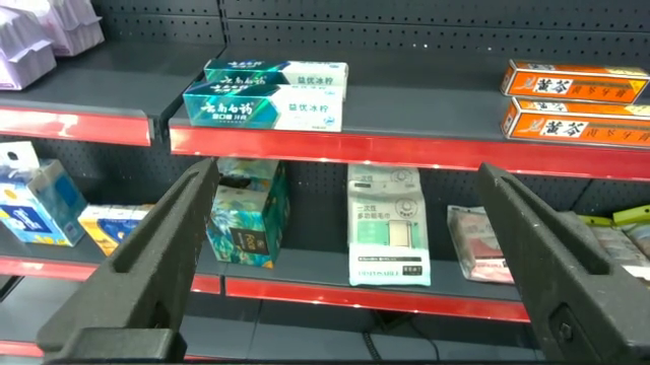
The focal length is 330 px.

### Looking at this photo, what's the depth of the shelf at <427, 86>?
around 21.4 inches

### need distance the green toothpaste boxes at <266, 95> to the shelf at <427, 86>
around 10.8 inches

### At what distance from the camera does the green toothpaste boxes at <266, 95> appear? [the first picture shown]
around 16.6 inches

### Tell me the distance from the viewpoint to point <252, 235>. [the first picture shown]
around 25.8 inches

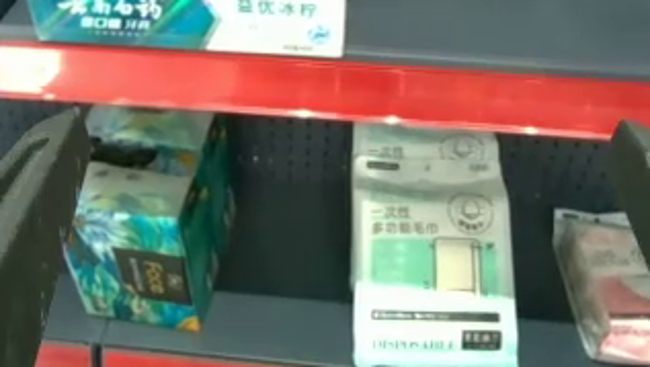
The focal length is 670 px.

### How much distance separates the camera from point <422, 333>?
around 27.7 inches

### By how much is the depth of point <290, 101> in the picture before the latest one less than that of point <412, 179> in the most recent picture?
13.6 inches

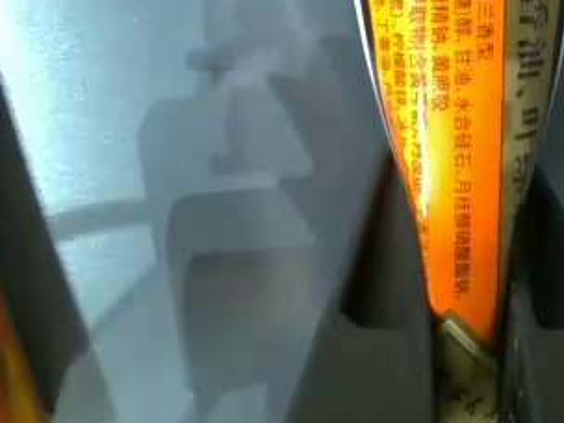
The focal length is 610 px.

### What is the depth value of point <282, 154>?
around 6.1 inches

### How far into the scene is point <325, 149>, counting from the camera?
around 6.2 inches

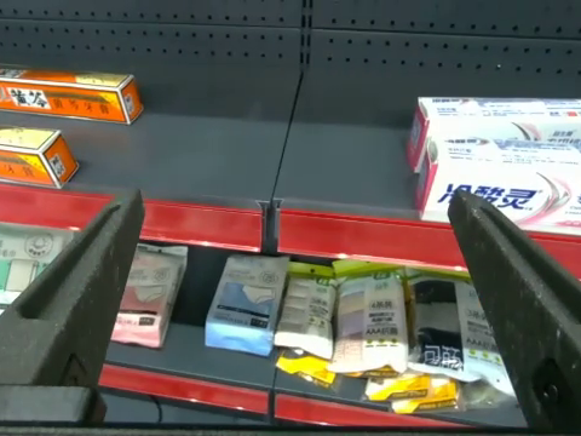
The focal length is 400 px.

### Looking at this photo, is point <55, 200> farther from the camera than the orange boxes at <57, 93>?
no

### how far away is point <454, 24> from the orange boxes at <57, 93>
around 19.2 inches

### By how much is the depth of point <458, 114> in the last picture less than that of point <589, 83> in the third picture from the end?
3.1 inches

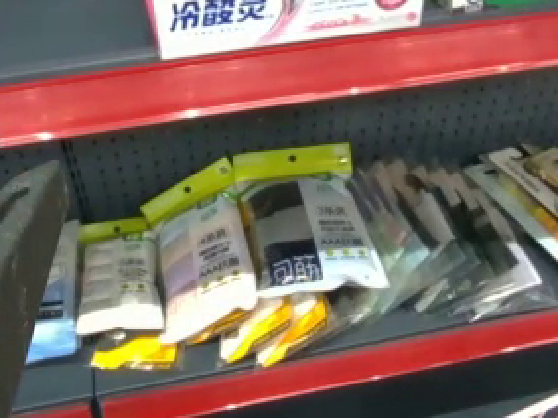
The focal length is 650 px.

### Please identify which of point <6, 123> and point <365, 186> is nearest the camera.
point <6, 123>

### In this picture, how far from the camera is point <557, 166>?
around 38.5 inches

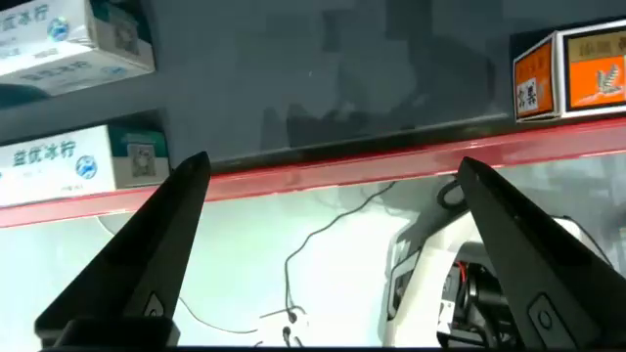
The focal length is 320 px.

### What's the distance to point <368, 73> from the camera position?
around 7.4 inches

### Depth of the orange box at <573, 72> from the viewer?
around 5.2 inches

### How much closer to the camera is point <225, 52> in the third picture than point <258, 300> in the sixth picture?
42.5 inches

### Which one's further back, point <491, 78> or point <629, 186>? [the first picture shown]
point <629, 186>

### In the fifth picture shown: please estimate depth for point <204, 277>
around 30.0 inches

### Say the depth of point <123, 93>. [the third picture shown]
around 5.6 inches

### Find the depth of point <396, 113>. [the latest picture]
around 7.5 inches

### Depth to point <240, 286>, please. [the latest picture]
around 48.1 inches

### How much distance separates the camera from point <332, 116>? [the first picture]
around 16.8 inches

